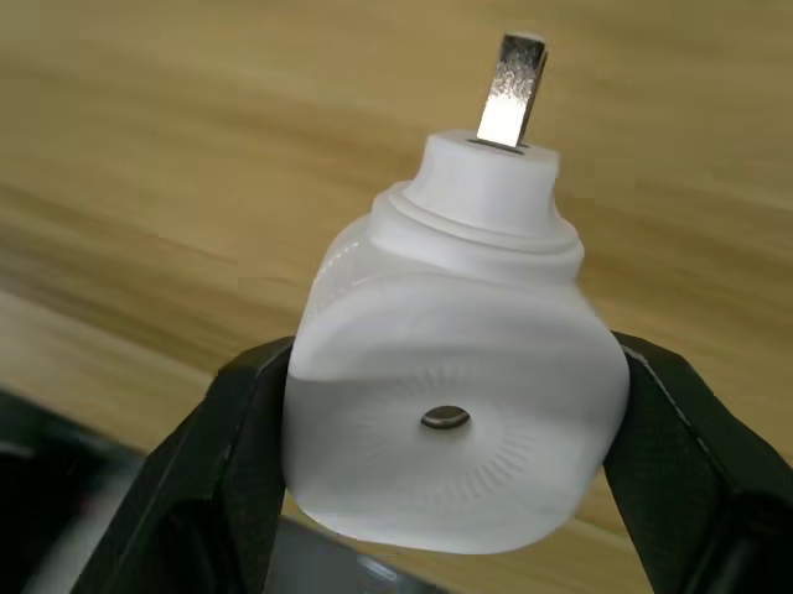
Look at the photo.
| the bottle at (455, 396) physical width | 4.7 cm |
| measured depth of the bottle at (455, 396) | 7.9 cm |
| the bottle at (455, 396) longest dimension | 8.9 cm |
